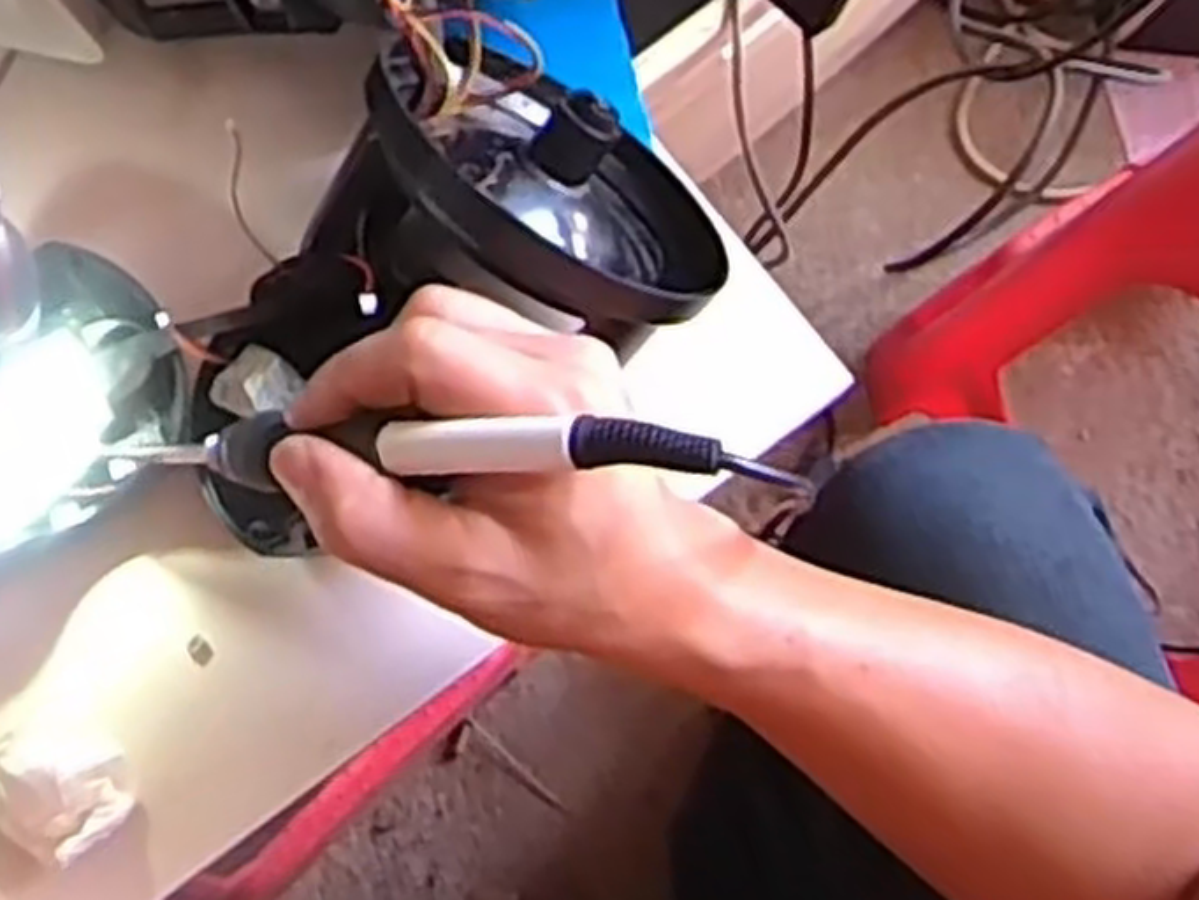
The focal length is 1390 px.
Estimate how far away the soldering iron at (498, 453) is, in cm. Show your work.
Opposite edges: (103, 453), (734, 453)
Real size parallel to the image plane: about 16.4 cm
Size in the image = 734 - 103 = 631 px
Distance = focal length * real size / size in the image = 1390 * 16.4 / 631 = 36.1 cm
